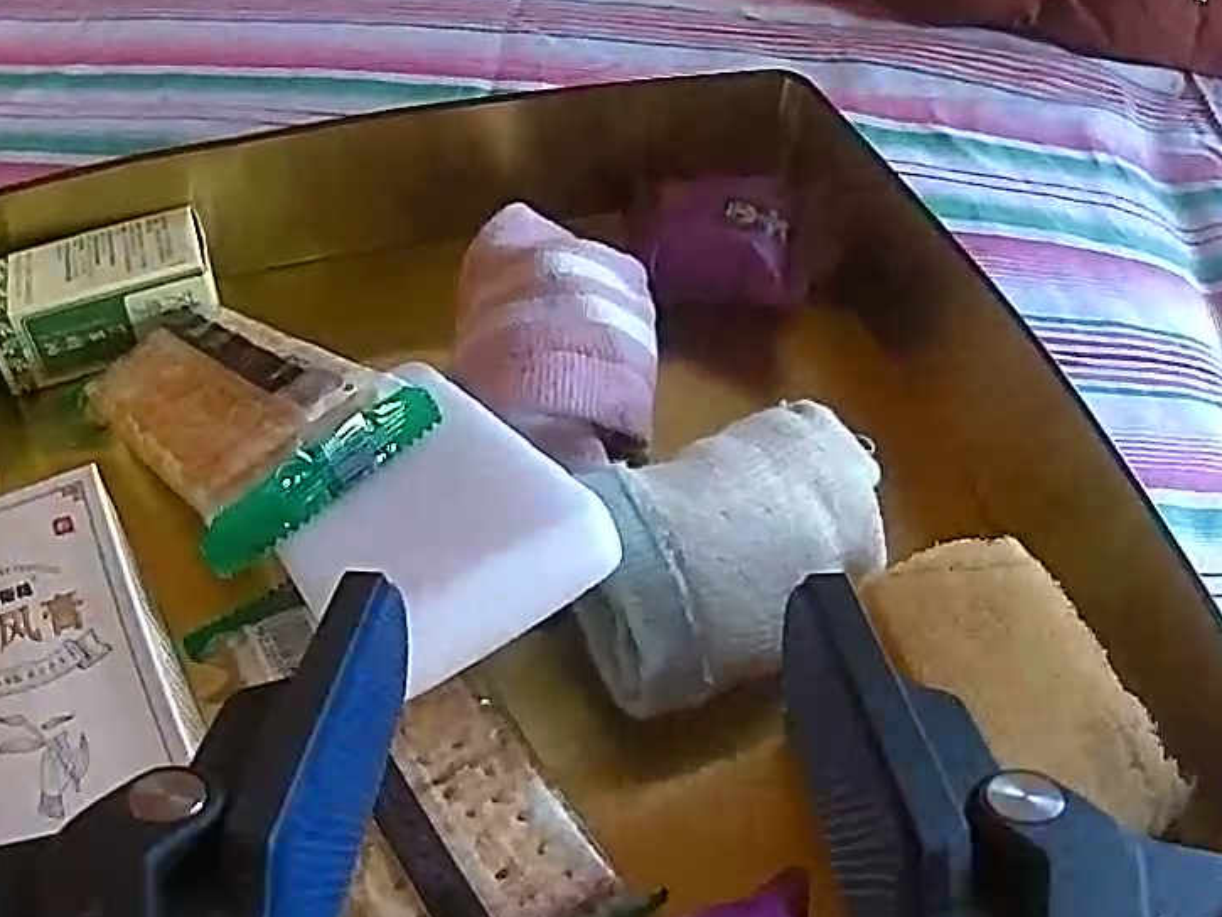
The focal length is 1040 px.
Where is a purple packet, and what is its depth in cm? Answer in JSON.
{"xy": [713, 243], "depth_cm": 30.7}
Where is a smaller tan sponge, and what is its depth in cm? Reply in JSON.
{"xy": [975, 622], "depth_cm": 19.1}
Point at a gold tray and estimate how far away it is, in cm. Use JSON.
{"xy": [339, 228], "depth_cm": 32.5}
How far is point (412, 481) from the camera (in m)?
0.214
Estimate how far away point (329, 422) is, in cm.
21.6
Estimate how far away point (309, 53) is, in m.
0.416
